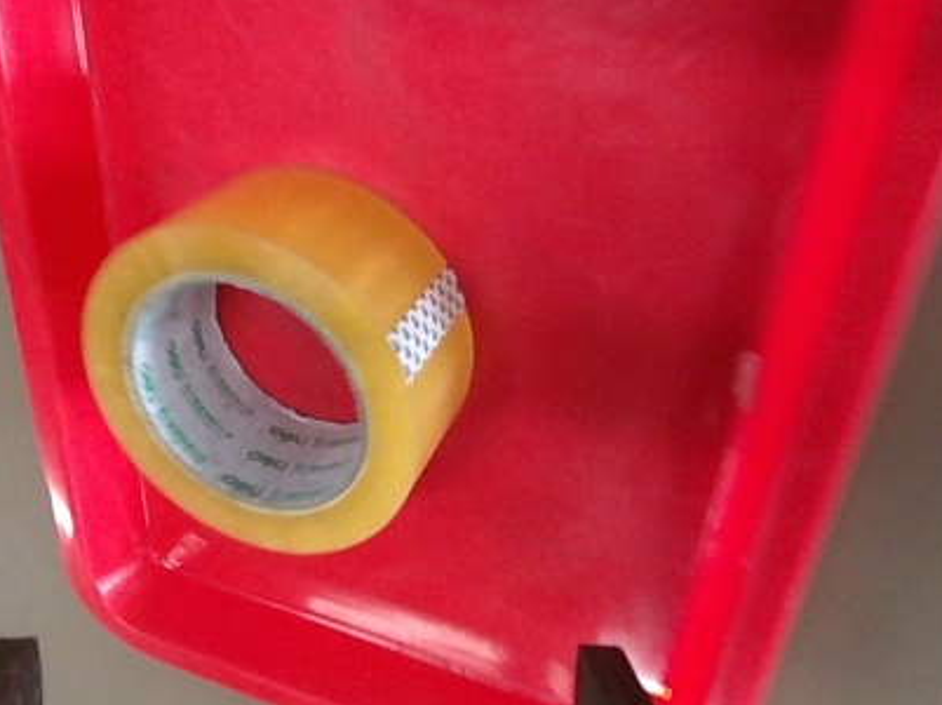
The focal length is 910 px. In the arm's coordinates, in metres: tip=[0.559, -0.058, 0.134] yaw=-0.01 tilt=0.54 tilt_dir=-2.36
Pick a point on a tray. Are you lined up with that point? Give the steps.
Tray: pixel (889, 121)
Spot straight below the gripper: (514, 327)
Error right in the picture ≈ 0.085 m
Error up in the picture ≈ 0.076 m
Picture right, in the arm's axes = (cos(yaw), sin(yaw)) = (cos(-0.01), sin(-0.01)) = (1.000, -0.010)
Picture up, in the arm's axes = (-sin(yaw), cos(yaw)) = (0.010, 1.000)
Move = error right * picture right + error up * picture up = 0.085 * (1.000, -0.010) + 0.076 * (0.010, 1.000) = (0.086, 0.075) m
New position = tip + move = (0.559, -0.058) + (0.086, 0.075) = (0.645, 0.017) m
Length of the move = sqrt(0.086^2 + 0.075^2) = 0.114 m
Lined up (within 0.02 m)? 0.114 >= 0.02, so no
